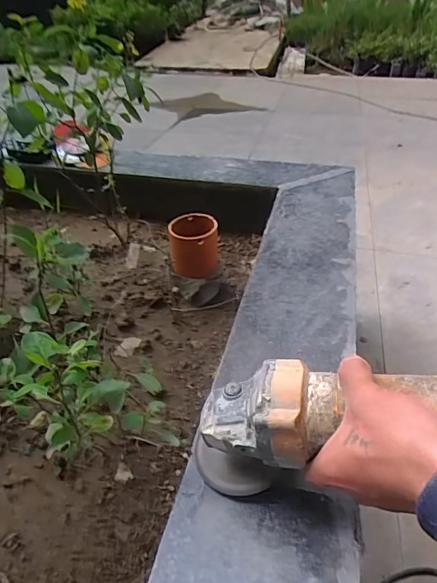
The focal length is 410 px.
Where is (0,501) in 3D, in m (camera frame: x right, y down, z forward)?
(-0.238, 0.230, 0.453)

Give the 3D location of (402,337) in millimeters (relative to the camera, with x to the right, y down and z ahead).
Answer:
(480, 119, 1084)

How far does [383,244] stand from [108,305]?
3.590 ft

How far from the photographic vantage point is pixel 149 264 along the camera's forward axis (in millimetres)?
832

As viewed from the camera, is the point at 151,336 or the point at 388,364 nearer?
the point at 151,336

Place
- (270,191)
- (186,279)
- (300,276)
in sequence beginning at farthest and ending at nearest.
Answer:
(270,191)
(186,279)
(300,276)

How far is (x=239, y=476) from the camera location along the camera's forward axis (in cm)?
36.0

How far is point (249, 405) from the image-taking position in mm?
323

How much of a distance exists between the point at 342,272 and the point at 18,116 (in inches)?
18.21

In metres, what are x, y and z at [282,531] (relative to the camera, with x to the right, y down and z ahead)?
(0.052, 0.194, 0.336)

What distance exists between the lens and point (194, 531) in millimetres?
336

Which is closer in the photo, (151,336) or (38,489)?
(38,489)

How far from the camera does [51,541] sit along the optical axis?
42.3 centimetres

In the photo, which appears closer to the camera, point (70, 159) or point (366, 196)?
point (70, 159)

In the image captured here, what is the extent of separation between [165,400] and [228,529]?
247 millimetres

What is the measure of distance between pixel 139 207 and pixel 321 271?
1.669 feet

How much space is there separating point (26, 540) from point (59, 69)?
66.9 centimetres

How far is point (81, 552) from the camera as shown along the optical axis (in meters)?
0.415

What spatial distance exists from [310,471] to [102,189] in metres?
0.654

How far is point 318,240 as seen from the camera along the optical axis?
2.281ft

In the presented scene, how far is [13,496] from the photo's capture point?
0.459 m

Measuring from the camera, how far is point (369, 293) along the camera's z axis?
1.215 m

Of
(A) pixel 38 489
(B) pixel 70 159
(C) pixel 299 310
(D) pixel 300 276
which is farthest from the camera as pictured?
(B) pixel 70 159
